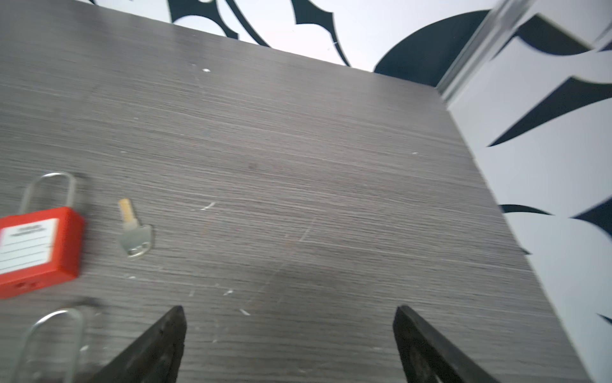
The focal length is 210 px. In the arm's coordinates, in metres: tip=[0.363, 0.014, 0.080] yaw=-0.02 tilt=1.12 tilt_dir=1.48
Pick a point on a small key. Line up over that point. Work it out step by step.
Small key: at (134, 241)
Spot straight below the gripper: (275, 335)
Error right in the image: about -0.113 m
Error up in the image: about 0.058 m
Image right, in the arm's axes = (cos(yaw), sin(yaw)) = (cos(-0.02), sin(-0.02)) = (1.000, -0.020)
Image up, in the arm's axes = (-sin(yaw), cos(yaw)) = (0.020, 1.000)
Move = error right * image right + error up * image up = -0.113 * (1.000, -0.020) + 0.058 * (0.020, 1.000) = (-0.112, 0.060) m
Target = tip + move = (0.363, 0.014) + (-0.112, 0.060) = (0.251, 0.074) m
Length of the move = sqrt((-0.112)^2 + 0.060^2) = 0.127 m
Lined up before the move (within 0.02 m)? 0.127 >= 0.02, so no
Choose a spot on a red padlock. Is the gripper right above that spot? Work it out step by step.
Red padlock: at (39, 236)
Spot straight below the gripper: (275, 335)
Error right in the image: about -0.162 m
Error up in the image: about 0.050 m
Image right, in the arm's axes = (cos(yaw), sin(yaw)) = (cos(-0.02), sin(-0.02)) = (1.000, -0.020)
Image up, in the arm's axes = (-sin(yaw), cos(yaw)) = (0.020, 1.000)
Move = error right * image right + error up * image up = -0.162 * (1.000, -0.020) + 0.050 * (0.020, 1.000) = (-0.161, 0.053) m
Target = tip + move = (0.363, 0.014) + (-0.161, 0.053) = (0.202, 0.067) m
Length of the move = sqrt((-0.161)^2 + 0.053^2) = 0.169 m
Lined up (within 0.02 m)? 0.169 >= 0.02, so no
